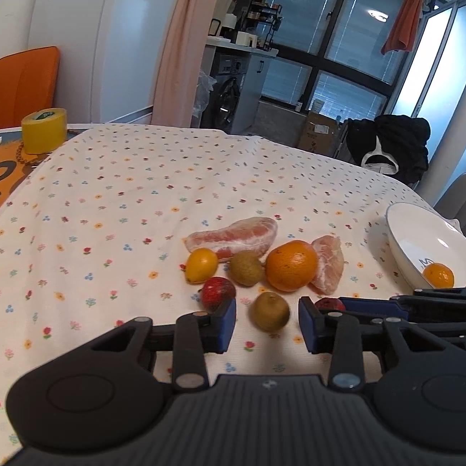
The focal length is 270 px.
How wide does the orange at (x=292, y=264) measure?
A. 23 millimeters B. 45 millimeters
B.
To pick up the small yellow fruit at (x=202, y=261), how wide is it across?
A. 56 millimeters B. 37 millimeters C. 84 millimeters D. 24 millimeters
D.
Which is closer to where the photo was taken from, the plate at (x=421, y=238) or the orange at (x=292, y=264)?
A. the orange B. the plate
A.
